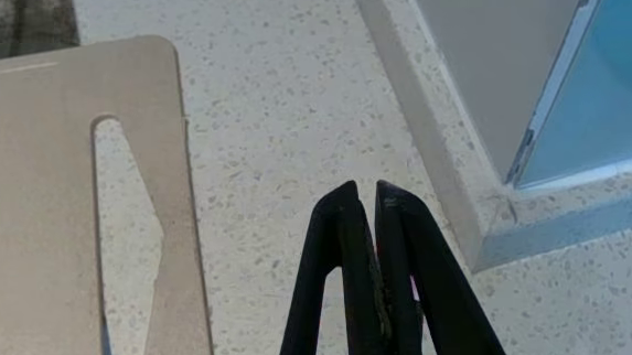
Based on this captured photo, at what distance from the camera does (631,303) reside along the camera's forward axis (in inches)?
13.74

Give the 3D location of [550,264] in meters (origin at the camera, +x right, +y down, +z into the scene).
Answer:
(0.120, 0.045, 0.364)

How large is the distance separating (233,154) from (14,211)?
0.123 m

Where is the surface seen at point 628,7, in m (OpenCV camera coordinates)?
(0.094, -0.051, 0.218)

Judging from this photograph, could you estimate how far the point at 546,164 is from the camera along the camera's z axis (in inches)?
12.28

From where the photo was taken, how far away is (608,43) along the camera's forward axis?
234 mm

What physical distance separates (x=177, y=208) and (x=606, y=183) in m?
0.217

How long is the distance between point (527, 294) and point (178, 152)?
0.205m

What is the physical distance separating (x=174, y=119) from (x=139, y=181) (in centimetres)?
4.5

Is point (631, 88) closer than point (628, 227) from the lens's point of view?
Yes

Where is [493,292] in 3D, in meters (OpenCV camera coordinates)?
(0.089, 0.058, 0.355)

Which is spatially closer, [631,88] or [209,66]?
[631,88]

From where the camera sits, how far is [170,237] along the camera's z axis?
37.4 cm

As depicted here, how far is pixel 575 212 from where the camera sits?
1.092ft

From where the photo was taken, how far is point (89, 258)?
365mm

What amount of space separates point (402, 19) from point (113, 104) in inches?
6.75

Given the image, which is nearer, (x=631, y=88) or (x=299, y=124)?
(x=631, y=88)

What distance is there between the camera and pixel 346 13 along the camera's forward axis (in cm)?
46.9

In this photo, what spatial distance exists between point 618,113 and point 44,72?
0.313 metres

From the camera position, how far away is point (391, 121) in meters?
0.418

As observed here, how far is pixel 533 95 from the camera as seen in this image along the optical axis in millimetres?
267
